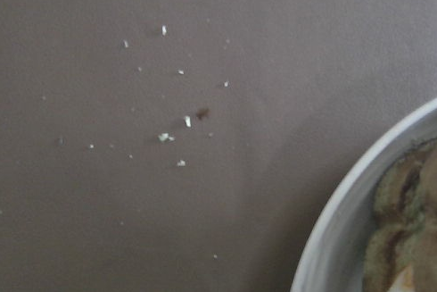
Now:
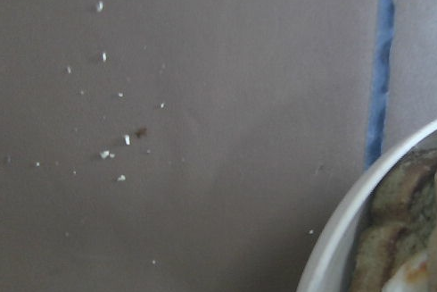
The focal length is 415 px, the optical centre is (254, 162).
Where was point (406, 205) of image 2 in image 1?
moved
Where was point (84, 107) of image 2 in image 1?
[142, 85]
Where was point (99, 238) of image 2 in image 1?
[156, 229]
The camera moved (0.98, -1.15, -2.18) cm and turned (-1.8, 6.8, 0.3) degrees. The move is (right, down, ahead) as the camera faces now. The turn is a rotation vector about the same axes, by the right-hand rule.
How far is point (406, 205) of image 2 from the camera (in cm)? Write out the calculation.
Match in image 1: it moved, so can't triangulate
Depth by eye ~ 16.3 cm
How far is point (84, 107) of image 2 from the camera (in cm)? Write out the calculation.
Match in image 1: (142, 85)
Lens distortion: small
Without the rotation = (142, 85) rotated by (1.8, -6.8, -0.3) degrees = (86, 69)
Shift in y = 69 - 107 = -38 px
Pixels from centre = 69 - 162 = -93 px
Depth = (focal length * move down - pixels from centre * move ahead) / shift = (415 * (-1.15) - (-93) * (-2.18)) / (-38) = (-477.25 - 202.74) / (-38) = -679.99 / (-38) = 17.9 cm
